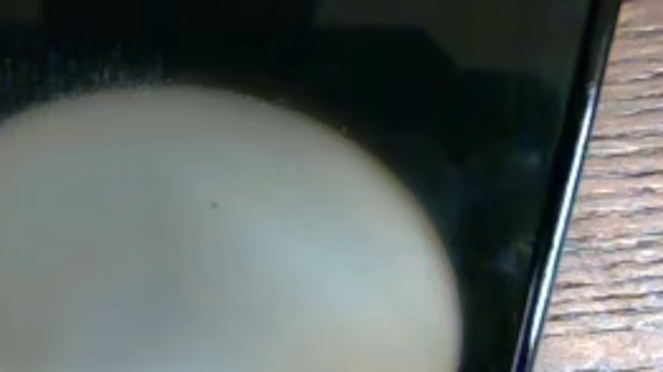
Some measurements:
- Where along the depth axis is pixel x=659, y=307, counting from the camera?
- 92 millimeters
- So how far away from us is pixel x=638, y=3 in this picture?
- 78 millimeters
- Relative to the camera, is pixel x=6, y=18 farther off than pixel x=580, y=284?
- Nope
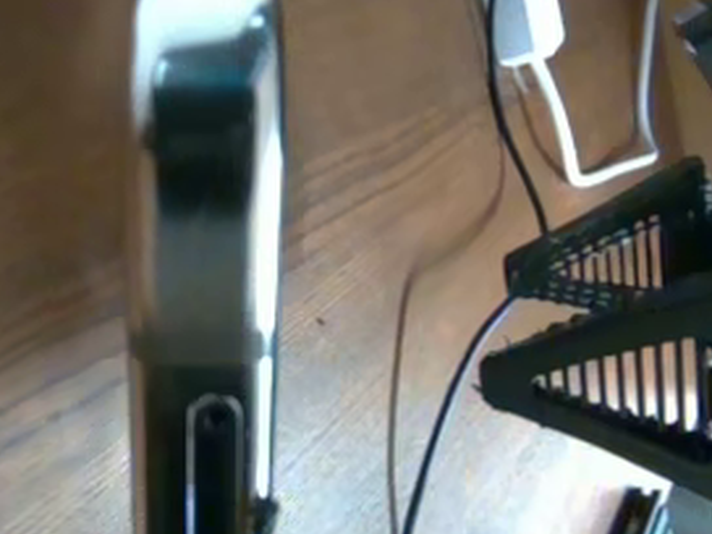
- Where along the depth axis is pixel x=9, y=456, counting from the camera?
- 223 millimeters
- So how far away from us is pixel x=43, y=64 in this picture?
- 246 millimeters
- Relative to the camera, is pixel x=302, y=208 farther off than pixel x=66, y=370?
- Yep
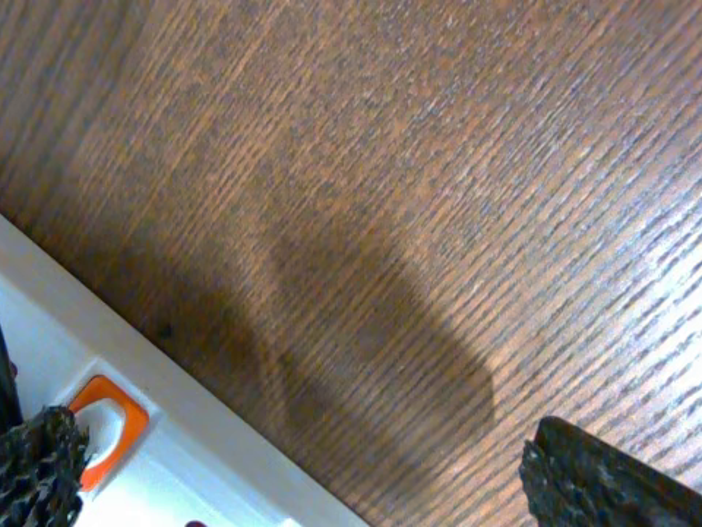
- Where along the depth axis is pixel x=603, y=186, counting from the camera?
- 99 millimeters
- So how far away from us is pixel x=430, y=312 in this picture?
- 107 millimeters
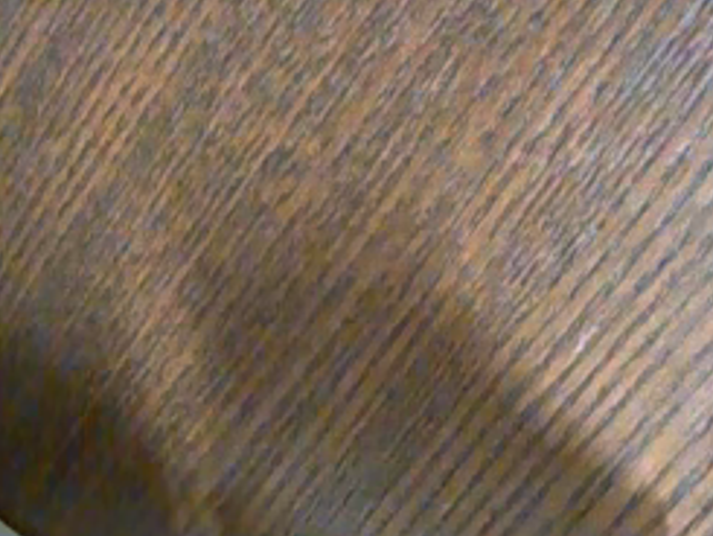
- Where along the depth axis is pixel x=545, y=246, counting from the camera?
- 103 millimeters
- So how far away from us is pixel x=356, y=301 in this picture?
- 106 millimeters
